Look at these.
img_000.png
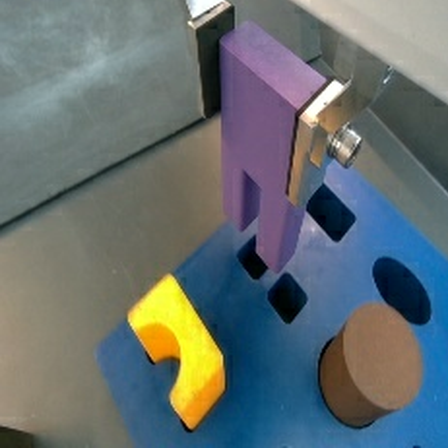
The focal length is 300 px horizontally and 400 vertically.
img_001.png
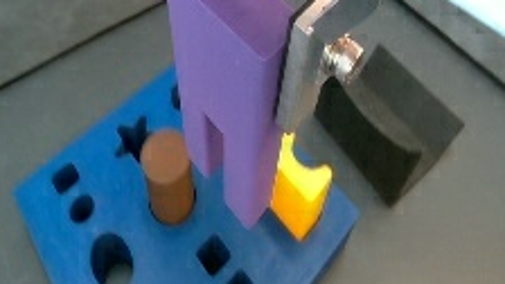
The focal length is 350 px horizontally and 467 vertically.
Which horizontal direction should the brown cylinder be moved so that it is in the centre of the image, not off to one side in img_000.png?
left
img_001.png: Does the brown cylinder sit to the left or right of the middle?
left
